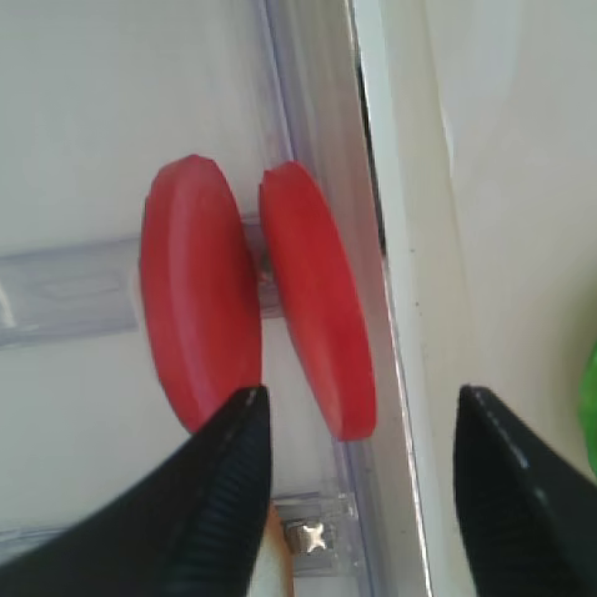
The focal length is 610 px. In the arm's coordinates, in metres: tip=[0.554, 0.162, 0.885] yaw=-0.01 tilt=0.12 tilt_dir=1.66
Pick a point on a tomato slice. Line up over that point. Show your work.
Tomato slice: at (315, 281)
Where the gripper would land: (364, 369)
Offset right in the picture ≈ -0.011 m
Offset up in the picture ≈ 0.020 m
Picture right, in the arm's axes = (cos(yaw), sin(yaw)) = (cos(-0.01), sin(-0.01)) = (1.000, -0.010)
Picture up, in the arm's axes = (-sin(yaw), cos(yaw)) = (0.010, 1.000)
Move = offset right × picture right + offset up × picture up = -0.011 × (1.000, -0.010) + 0.020 × (0.010, 1.000) = (-0.011, 0.020) m
Goal = tip + move = (0.554, 0.162) + (-0.011, 0.020) = (0.543, 0.182) m
Length of the move = √((-0.011)² + 0.020²) = 0.023 m
Lined up already (within 0.02 m)? 0.023 ≥ 0.02, so no
